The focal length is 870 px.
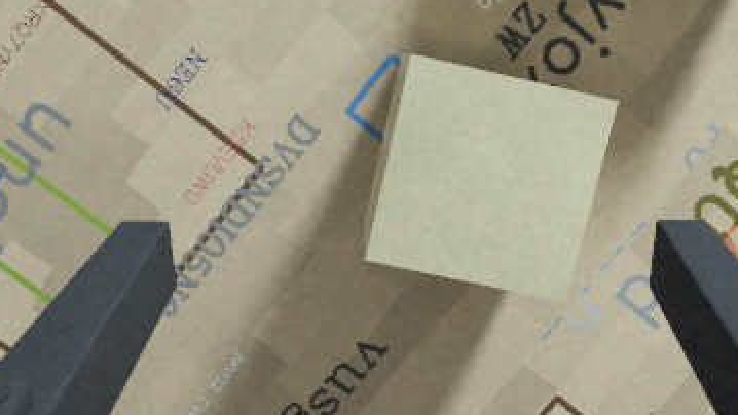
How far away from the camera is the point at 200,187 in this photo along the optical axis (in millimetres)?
204

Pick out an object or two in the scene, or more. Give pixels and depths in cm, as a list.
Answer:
- cube (486,177): 16.3 cm

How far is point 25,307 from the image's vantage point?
0.209 meters

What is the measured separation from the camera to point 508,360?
0.695 ft

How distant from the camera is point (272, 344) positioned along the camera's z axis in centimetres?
21.1

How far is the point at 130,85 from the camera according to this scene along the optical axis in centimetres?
19.9
